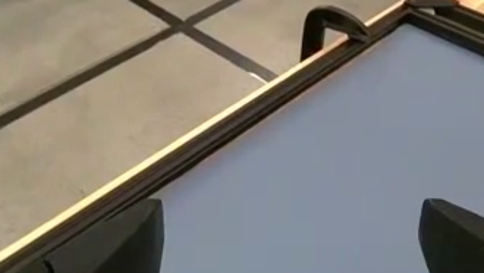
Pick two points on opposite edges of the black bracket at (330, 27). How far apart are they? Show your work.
Real span ≈ 8.5 cm
Opposite edges: (302, 36), (358, 19)
Span in the image = √((358 − 302)² + (36 − 19)²) = 59 px
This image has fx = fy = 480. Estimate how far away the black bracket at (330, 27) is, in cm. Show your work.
Distance = focal length × real span / span in the image = 480 × 8.5 / 59 = 69.2 cm
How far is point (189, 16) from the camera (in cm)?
223.6
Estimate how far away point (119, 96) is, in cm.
185.4
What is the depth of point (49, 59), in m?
2.074
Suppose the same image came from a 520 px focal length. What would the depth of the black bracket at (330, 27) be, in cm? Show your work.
Distance = focal length × real span / span in the image = 520 × 8.5 / 59 = 74.9 cm
